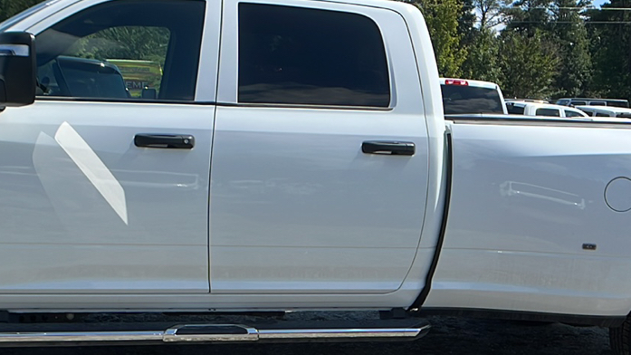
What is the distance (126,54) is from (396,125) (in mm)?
1345

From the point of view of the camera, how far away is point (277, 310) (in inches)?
165

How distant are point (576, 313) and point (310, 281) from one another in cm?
139

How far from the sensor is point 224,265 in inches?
158

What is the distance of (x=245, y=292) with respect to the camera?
4.10 m

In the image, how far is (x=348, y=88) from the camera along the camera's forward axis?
4.21 metres

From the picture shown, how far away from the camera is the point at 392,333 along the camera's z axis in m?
4.10

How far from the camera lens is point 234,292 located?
409 cm

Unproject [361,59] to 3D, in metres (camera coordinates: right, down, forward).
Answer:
(0.22, -0.58, 4.27)

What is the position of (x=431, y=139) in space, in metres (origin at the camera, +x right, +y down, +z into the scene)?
(0.55, -0.17, 4.14)

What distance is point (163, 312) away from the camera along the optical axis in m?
4.10

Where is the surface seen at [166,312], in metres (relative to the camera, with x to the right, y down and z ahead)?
(-0.74, 0.67, 4.10)

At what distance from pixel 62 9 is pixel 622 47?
65209 millimetres

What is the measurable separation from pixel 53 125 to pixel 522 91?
137 ft

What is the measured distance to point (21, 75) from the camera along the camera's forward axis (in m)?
3.62

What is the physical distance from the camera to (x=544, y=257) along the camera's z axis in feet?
14.0

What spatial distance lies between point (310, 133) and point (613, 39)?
214ft

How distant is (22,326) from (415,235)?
191cm
